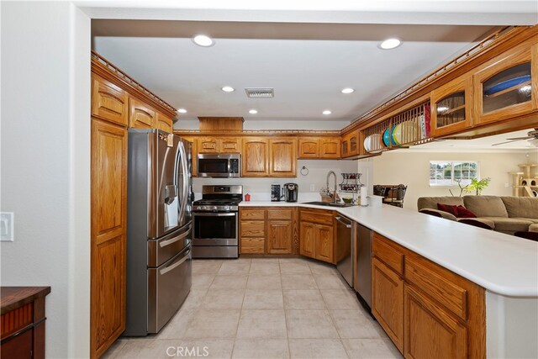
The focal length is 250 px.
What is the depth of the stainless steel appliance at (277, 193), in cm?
458.2
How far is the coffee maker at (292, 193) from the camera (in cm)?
449.6
